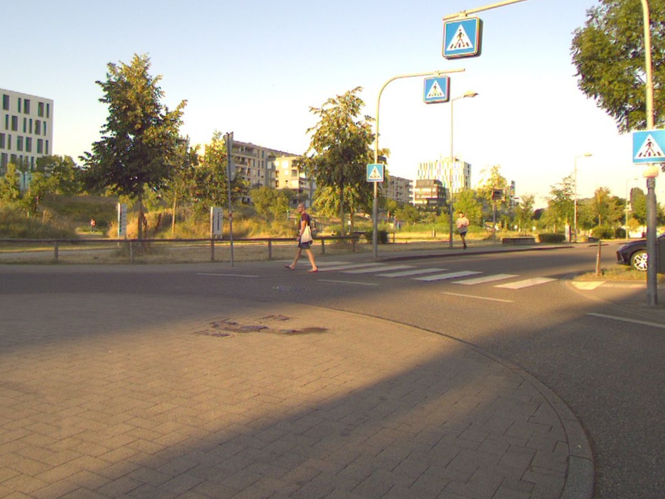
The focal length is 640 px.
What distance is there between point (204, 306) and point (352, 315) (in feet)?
6.98

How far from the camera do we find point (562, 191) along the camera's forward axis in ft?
266

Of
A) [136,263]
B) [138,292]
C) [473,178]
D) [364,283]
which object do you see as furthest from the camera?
[473,178]

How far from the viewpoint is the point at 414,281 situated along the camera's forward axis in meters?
14.3

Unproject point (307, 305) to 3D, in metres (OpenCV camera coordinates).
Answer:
(-0.40, 0.79, 9.67)

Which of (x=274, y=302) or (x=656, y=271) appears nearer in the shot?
(x=274, y=302)

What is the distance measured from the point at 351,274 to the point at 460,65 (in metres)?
9.61

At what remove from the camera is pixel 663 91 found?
16920mm

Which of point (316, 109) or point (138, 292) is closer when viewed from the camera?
point (138, 292)

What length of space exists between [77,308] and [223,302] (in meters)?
2.16

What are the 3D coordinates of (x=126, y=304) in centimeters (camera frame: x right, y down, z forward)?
(-307, 80, 925)

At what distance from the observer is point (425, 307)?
10.3 m

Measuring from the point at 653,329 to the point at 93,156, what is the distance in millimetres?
16801

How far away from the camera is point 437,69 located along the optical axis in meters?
21.6

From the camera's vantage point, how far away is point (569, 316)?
10120mm

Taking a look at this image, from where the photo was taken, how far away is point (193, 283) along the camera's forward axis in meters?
12.0

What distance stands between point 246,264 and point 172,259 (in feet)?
8.78

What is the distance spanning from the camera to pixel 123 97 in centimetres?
2019

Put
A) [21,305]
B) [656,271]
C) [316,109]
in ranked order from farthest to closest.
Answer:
[316,109] > [656,271] > [21,305]

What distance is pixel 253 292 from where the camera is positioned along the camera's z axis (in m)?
11.0

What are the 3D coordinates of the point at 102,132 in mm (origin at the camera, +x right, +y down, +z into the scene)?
(-7751, -3777, 20471)

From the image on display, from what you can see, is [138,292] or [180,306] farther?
[138,292]

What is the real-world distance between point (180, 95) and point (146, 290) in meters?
11.5
